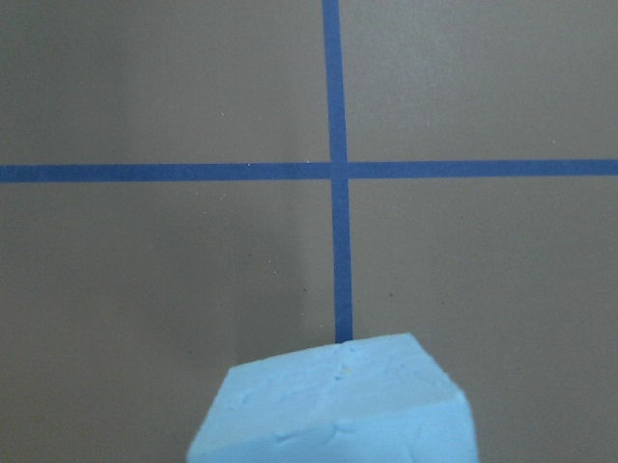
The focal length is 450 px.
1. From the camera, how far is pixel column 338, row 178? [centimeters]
25.6
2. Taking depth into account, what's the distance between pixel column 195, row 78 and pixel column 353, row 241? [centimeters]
13.0
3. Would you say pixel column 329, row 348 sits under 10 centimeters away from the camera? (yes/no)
No
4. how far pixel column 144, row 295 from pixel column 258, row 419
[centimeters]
13.0
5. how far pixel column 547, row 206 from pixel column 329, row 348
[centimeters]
15.8
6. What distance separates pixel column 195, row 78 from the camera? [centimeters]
25.6
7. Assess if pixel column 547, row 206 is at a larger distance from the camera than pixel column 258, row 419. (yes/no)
Yes
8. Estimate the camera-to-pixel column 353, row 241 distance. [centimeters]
25.3
